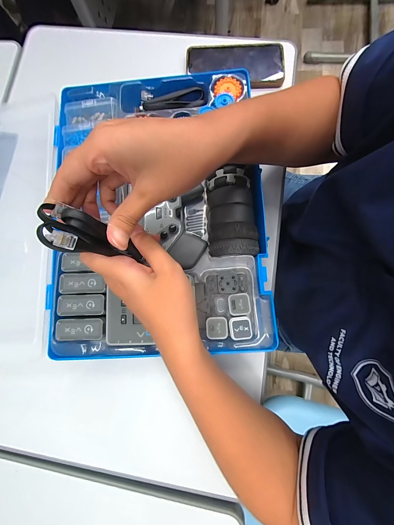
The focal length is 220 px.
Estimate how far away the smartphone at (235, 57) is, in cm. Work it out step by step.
Edge pixels: (187, 69), (284, 65)
True size across the view ≈ 16.4 cm
Apparent size = √((284 - 187)² + (69 - 65)²) = 97 px
Distance from the camera = focal length × true size / apparent size = 220 × 16.4 / 97 = 37.2 cm
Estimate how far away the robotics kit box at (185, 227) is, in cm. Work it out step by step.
Edge pixels: (153, 78), (153, 357)
True size across the view ≈ 37.6 cm
Apparent size = 357 - 78 = 279 px
Distance from the camera = focal length × true size / apparent size = 220 × 37.6 / 279 = 29.6 cm
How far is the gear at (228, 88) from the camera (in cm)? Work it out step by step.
Edge pixels: (213, 87), (243, 87)
True size across the view ≈ 3.9 cm
Apparent size = 243 - 213 = 30 px
Distance from the camera = focal length × true size / apparent size = 220 × 3.9 / 30 = 28.6 cm
